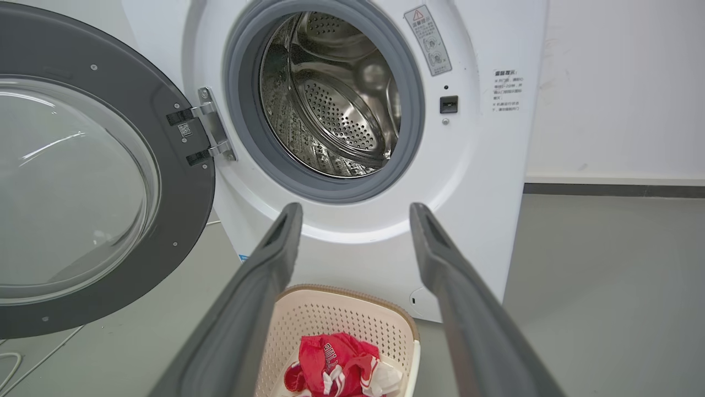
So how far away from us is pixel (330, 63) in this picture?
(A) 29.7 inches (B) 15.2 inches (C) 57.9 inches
A
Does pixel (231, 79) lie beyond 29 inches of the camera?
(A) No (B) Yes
A
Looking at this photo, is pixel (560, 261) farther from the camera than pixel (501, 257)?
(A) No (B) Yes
B
